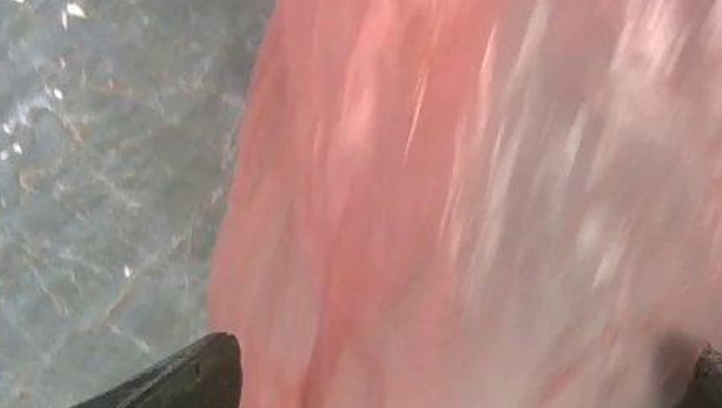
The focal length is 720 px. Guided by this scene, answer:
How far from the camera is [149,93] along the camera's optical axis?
1.193 ft

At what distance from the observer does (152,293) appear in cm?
34.5

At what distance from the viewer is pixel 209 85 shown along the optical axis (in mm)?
369

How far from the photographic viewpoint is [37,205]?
13.60 inches

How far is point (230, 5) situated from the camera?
14.91 inches

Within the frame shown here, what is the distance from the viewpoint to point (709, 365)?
0.363 ft

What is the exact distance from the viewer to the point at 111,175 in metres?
0.35

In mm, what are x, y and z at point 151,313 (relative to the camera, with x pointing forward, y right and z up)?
(343, -96, -51)

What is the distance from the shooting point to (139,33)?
0.37m

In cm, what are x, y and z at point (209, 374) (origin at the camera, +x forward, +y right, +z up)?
(13.2, -2.7, -3.1)

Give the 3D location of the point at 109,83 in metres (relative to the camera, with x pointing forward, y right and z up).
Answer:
(0.362, -0.117, 0.056)

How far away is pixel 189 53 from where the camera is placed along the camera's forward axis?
370 millimetres
